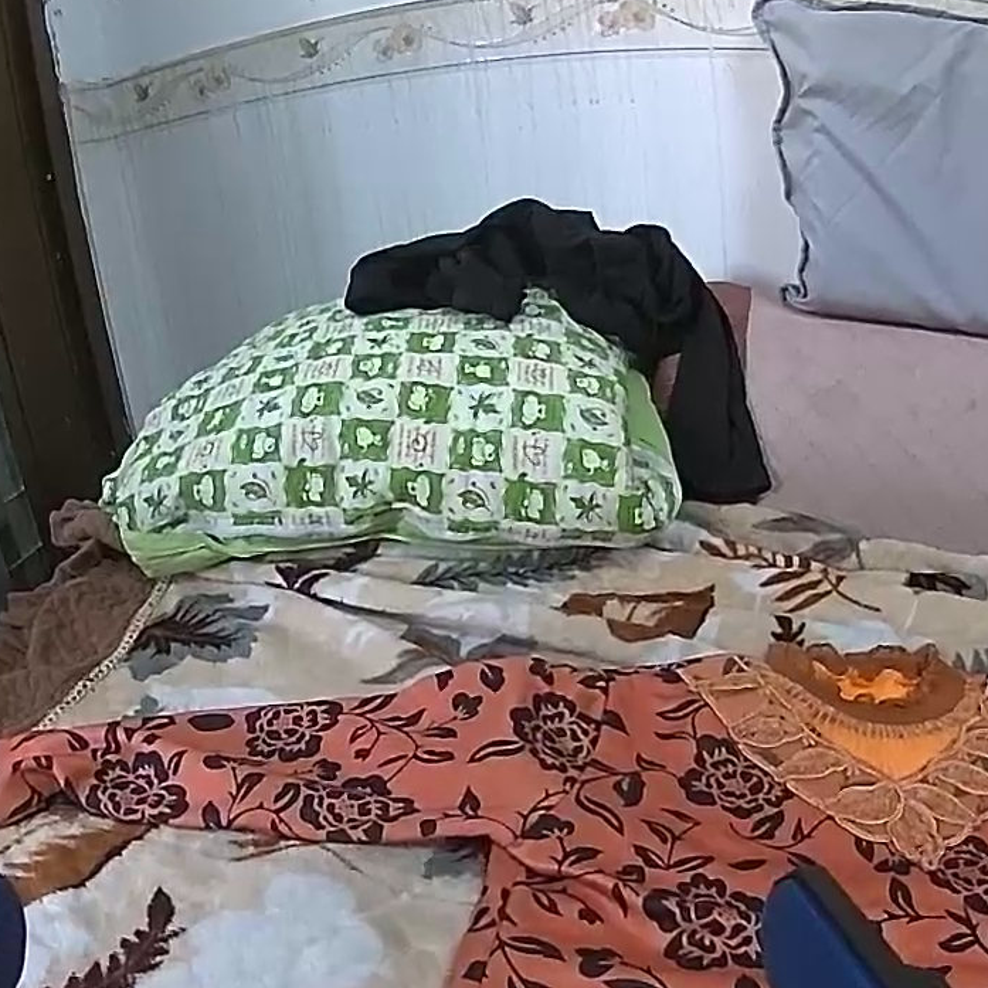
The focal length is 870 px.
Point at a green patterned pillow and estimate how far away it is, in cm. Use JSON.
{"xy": [479, 433], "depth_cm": 71.6}
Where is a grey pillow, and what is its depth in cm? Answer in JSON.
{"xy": [975, 177], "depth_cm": 65.6}
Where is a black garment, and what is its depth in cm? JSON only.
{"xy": [630, 287], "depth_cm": 78.6}
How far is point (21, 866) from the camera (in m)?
0.513
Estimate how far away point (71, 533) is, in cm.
88.6
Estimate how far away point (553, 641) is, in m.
0.663
